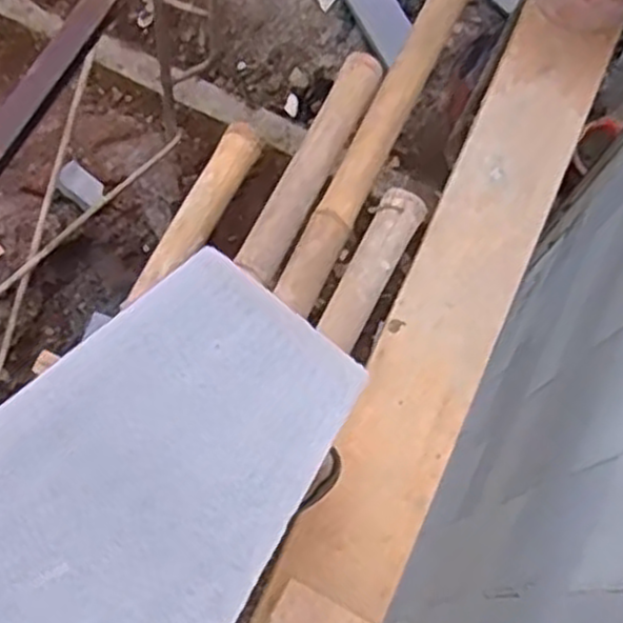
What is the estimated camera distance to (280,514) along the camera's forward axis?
1.803ft

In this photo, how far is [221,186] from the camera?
136.1 centimetres

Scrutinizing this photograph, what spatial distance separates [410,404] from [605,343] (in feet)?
1.996

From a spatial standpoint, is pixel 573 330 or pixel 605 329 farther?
pixel 573 330

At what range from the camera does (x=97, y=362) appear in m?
0.551

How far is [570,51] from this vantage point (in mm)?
1434

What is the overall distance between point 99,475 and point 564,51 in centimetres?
123.1

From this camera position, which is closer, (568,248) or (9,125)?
(9,125)

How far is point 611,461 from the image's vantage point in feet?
4.308

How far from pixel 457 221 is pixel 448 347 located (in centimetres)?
22.6

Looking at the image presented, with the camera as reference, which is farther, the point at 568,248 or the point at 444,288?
the point at 568,248

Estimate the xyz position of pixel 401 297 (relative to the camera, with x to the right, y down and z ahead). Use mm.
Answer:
(145, -21, 1324)

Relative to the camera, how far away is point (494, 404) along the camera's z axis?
2.355m

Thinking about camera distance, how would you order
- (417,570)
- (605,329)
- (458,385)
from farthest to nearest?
1. (417,570)
2. (605,329)
3. (458,385)

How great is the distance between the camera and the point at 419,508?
3.888 ft

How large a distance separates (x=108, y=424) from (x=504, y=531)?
4.453 ft

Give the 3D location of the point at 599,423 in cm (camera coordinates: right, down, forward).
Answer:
(52.0, 20.7, 147.1)

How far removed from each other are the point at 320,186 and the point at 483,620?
0.887 meters

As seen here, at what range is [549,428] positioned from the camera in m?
1.757

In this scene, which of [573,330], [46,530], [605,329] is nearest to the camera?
[46,530]

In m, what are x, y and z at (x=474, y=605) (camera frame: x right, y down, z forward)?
(0.338, 0.613, 1.624)

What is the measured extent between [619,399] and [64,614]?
121.9 cm

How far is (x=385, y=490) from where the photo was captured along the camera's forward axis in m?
1.187
